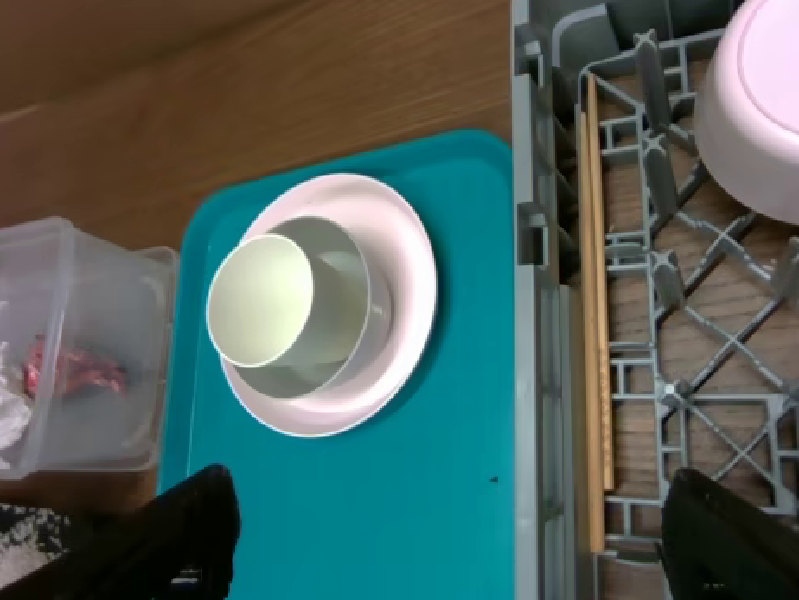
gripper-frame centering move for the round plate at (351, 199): 7.3 cm to the left, 3.8 cm down
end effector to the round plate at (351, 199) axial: 32.9 cm
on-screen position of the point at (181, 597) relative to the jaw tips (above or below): below
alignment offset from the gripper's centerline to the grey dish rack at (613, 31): 9.2 cm to the right, 7.4 cm up
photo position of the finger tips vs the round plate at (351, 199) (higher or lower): lower
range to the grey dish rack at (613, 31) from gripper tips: 30.5 cm
